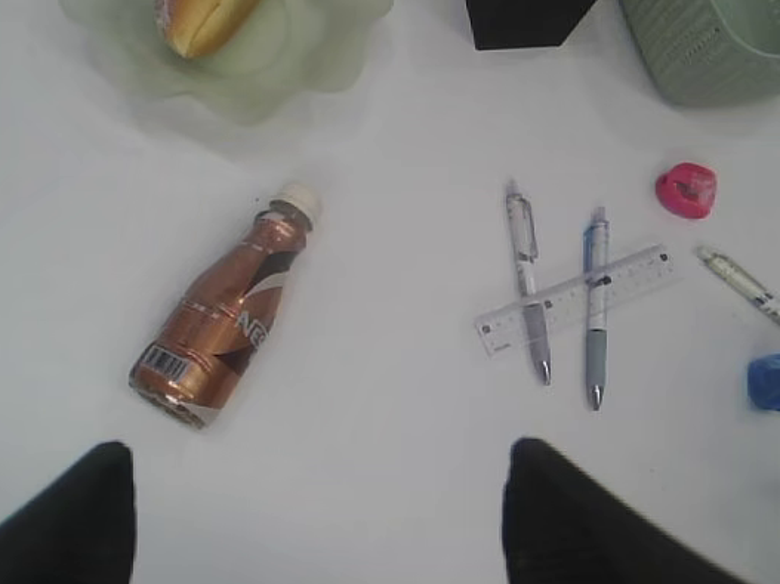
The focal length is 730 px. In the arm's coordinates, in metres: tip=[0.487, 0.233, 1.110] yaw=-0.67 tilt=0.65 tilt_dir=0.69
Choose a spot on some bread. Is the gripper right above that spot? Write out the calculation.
Bread: at (203, 6)
Going straight down, the gripper lands at: (223, 494)
Error right in the picture ≈ -0.027 m
Error up in the picture ≈ 0.306 m
Picture right, in the arm's axes = (cos(yaw), sin(yaw)) = (cos(-0.67), sin(-0.67)) = (0.784, -0.621)
Picture up, in the arm's axes = (-sin(yaw), cos(yaw)) = (0.621, 0.784)
Move = error right · picture right + error up · picture up = -0.027 · (0.784, -0.621) + 0.306 · (0.621, 0.784) = (0.169, 0.257) m
Goal = tip + move = (0.487, 0.233) + (0.169, 0.257) = (0.656, 0.490) m
Length of the move = √(0.169² + 0.257²) = 0.308 m
Lined up (within 0.02 m)? 0.308 ≥ 0.02, so no
